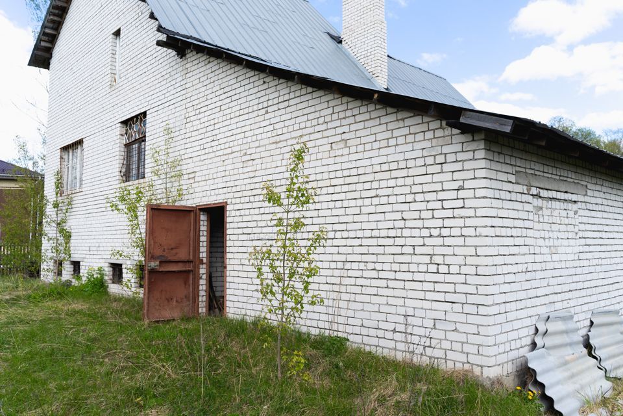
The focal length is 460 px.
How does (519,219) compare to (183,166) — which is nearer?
(519,219)

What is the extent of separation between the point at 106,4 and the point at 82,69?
1863mm

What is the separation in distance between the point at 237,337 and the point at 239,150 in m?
2.87

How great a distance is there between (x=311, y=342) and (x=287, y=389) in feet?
4.21

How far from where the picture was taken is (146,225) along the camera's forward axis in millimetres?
7008

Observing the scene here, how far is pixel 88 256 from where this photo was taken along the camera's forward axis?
35.7 ft

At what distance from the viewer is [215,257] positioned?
340 inches

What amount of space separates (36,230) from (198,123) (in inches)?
396

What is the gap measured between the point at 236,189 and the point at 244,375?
3.26m

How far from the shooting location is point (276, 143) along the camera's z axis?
6473 millimetres

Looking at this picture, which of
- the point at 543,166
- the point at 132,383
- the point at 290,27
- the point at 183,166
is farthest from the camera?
the point at 290,27

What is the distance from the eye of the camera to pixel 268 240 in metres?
6.45

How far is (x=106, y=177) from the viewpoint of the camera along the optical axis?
33.9 ft

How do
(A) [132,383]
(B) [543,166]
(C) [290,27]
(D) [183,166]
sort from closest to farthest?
(A) [132,383], (B) [543,166], (D) [183,166], (C) [290,27]

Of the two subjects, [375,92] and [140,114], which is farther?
[140,114]

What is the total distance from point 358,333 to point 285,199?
2.04 meters

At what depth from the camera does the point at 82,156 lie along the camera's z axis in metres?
11.8

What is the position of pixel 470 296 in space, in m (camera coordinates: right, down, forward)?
(1.51, 0.84, 4.34)

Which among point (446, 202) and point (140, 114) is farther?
point (140, 114)

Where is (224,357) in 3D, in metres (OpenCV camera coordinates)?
(-0.95, 1.64, 5.02)

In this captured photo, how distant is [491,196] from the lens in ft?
14.3

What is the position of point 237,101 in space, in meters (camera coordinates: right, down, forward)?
(-1.16, -1.68, 7.20)

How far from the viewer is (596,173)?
610 centimetres
